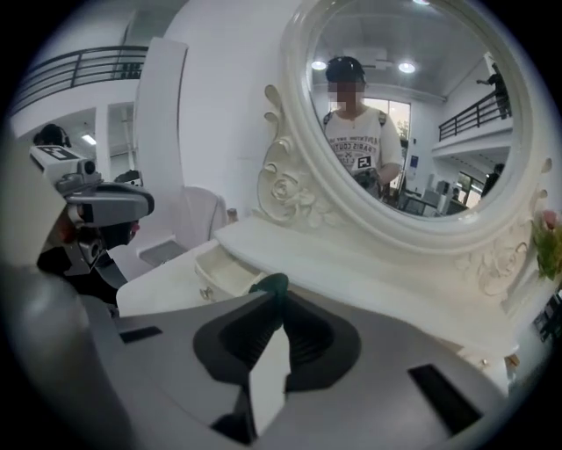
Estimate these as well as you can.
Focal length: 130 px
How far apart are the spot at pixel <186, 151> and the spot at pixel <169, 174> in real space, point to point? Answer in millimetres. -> 189 mm.
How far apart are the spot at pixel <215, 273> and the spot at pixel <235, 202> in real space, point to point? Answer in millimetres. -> 274 mm.
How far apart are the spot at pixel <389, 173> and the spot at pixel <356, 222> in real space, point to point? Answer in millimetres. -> 113 mm.
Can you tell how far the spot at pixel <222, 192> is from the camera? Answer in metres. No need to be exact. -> 0.50 m.
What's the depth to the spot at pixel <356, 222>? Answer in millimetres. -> 222 mm.
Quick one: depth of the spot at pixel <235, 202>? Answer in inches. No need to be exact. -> 18 in.
